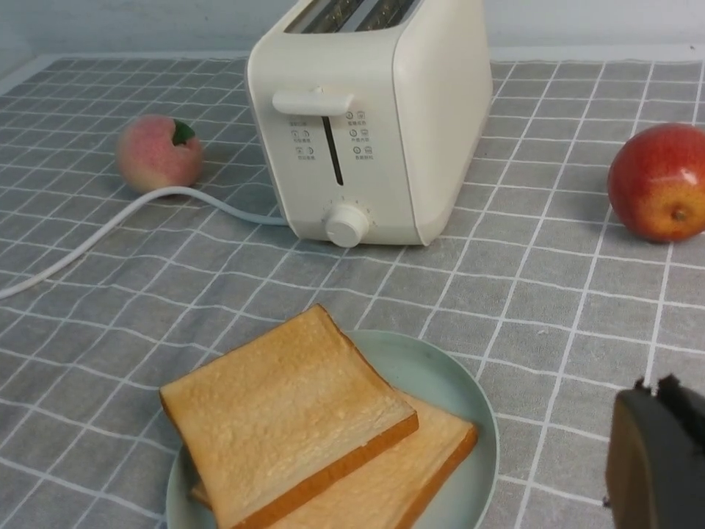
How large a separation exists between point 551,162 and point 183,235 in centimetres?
33.9

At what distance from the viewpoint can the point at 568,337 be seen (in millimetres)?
427

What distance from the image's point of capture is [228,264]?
1.881ft

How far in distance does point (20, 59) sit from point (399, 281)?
37.34 inches

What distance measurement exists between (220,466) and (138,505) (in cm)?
7.5

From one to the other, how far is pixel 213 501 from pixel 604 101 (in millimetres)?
523

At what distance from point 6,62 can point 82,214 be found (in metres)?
0.635

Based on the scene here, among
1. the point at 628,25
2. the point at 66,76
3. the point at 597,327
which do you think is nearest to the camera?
the point at 597,327

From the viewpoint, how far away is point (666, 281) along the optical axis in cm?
44.8

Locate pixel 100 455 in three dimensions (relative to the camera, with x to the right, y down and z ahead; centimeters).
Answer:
(-16.3, 12.4, 44.3)

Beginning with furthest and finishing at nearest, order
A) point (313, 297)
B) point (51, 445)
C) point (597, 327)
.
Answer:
point (313, 297) > point (51, 445) > point (597, 327)

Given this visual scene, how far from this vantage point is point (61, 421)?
475mm

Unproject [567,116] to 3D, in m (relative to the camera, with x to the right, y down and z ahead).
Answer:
(0.209, -0.144, 0.642)

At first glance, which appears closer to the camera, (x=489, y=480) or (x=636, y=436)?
(x=636, y=436)

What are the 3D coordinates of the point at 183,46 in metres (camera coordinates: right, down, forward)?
(-0.252, -0.325, 1.023)

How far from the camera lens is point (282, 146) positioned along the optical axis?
483 millimetres

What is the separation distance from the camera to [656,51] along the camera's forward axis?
0.704 metres

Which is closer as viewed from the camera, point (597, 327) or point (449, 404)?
point (449, 404)

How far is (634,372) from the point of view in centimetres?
39.6

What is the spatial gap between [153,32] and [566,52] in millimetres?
620

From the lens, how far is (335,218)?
489 mm

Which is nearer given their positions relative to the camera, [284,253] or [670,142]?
[670,142]

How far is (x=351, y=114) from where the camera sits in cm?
44.8
